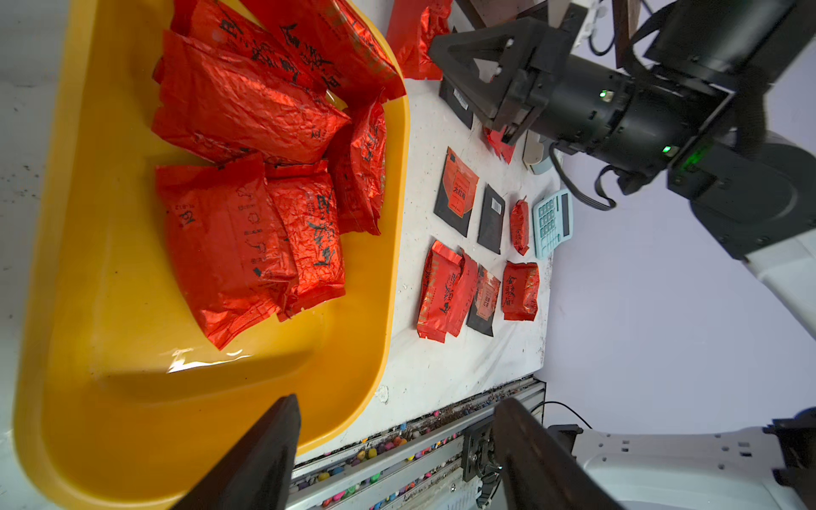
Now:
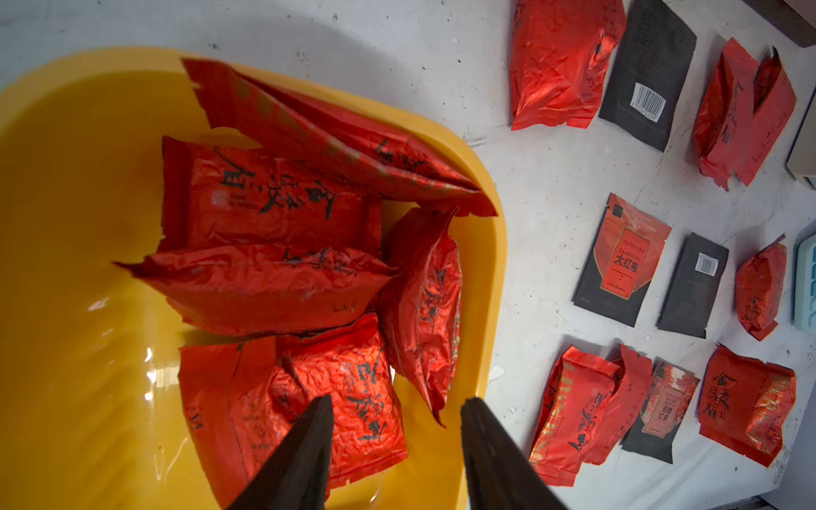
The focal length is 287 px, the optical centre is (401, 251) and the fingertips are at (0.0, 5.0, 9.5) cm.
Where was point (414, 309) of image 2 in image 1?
[359, 148]
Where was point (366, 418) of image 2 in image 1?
[321, 244]
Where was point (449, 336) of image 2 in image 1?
[379, 176]
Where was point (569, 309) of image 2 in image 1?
[432, 218]
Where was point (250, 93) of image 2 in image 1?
out of view
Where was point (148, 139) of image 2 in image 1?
out of view
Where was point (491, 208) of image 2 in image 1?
[403, 90]
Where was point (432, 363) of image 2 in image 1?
[371, 190]
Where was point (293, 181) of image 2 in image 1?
[270, 49]
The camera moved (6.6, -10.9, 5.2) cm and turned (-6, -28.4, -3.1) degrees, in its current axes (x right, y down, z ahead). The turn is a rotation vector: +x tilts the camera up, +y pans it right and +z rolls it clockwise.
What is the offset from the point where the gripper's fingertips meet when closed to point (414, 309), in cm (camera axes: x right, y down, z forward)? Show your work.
In image 1: (359, 148)
Lens distortion: small, but non-square pixels can throw off triangulation
Depth ≈ 12.7 cm
Right of the camera ≈ 0.6 cm
Down from the camera ≈ 2.4 cm
From the fingertips = (right, down, depth) - fingertips = (0.6, 2.4, 12.7) - (0.0, 5.0, 9.5) = (0.6, -2.6, 3.2) cm
Between the fingers? no
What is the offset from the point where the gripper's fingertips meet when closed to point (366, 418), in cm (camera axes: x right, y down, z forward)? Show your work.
In image 1: (321, 244)
Lens distortion: small
Corrected for the turn = (321, 244) rotated by (6, 28.4, 3.1) degrees = (468, 213)
Disparity in y = 213 - 418 = -205 px
Pixels from centre = 213 - 251 = -38 px
Depth = (focal length * move down - pixels from centre * move ahead) / disparity = (287 * (-10.9) - (-38) * 5.2) / (-205) = (-3128.3 - (-197.6)) / (-205) = -2930.7 / (-205) = 14.3 cm
Right of the camera ≈ -1.7 cm
Down from the camera ≈ 7.8 cm
From the fingertips = (right, down, depth) - fingertips = (-1.7, 7.8, 14.3) - (0.0, 5.0, 9.5) = (-1.7, 2.8, 4.8) cm
Between the fingers? no
